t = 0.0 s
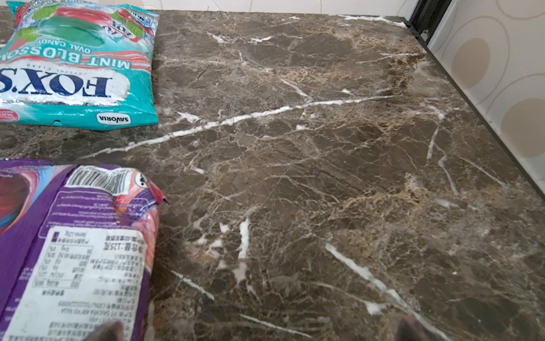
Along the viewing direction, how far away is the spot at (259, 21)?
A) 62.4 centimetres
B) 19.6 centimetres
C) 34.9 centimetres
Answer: C
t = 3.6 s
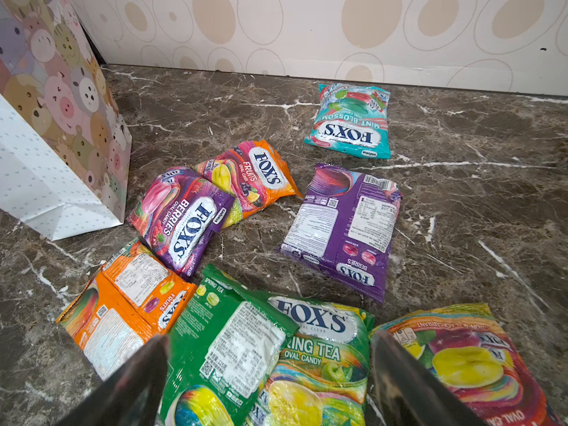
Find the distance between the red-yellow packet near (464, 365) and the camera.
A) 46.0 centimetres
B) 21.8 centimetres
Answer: B
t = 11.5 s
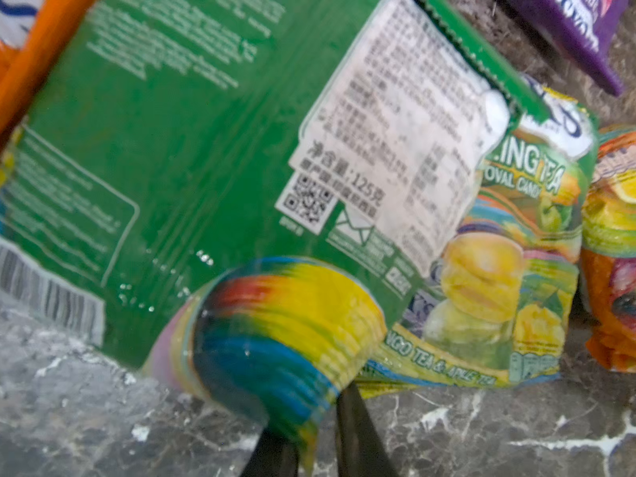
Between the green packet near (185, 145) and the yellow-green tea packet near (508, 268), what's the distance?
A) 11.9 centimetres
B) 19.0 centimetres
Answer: A
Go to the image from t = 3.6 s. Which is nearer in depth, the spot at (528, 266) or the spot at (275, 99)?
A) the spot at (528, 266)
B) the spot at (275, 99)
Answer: A
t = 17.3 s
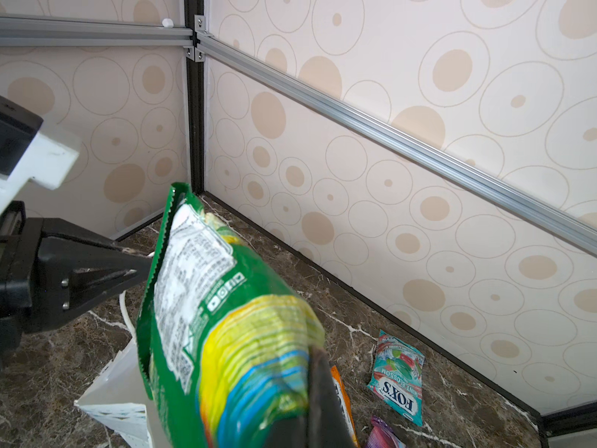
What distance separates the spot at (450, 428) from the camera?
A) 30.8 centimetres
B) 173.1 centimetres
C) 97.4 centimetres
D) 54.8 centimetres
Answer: D
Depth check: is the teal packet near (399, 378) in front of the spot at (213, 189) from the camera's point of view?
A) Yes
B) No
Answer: A
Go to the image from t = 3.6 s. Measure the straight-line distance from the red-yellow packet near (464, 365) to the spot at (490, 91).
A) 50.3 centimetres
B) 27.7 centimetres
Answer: A
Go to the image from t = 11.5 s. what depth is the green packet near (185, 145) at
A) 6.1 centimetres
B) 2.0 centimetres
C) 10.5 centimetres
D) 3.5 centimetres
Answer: A
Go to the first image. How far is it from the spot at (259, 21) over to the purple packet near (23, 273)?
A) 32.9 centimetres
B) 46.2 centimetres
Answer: A
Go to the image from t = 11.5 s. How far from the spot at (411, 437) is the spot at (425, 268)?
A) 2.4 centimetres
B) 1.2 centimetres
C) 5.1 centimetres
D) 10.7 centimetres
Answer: D
